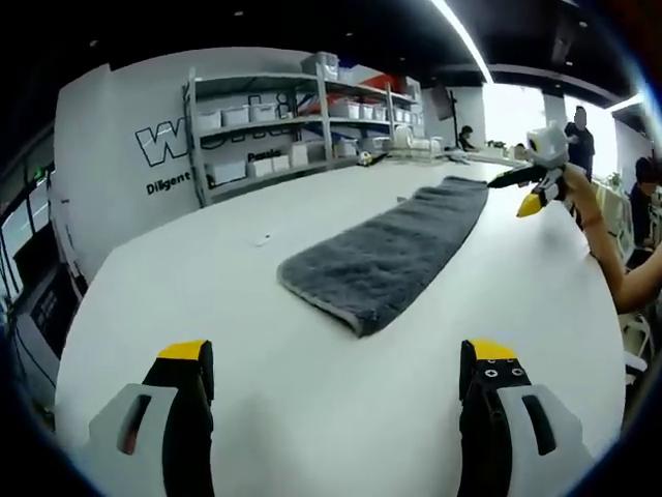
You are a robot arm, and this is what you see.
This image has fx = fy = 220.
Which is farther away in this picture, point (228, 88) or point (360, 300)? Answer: point (228, 88)
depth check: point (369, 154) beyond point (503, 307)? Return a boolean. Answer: true
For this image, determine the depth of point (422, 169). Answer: 105.5 centimetres
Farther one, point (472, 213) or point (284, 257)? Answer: point (472, 213)
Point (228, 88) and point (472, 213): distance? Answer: 261.3 centimetres
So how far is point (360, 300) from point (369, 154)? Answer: 129.6 centimetres
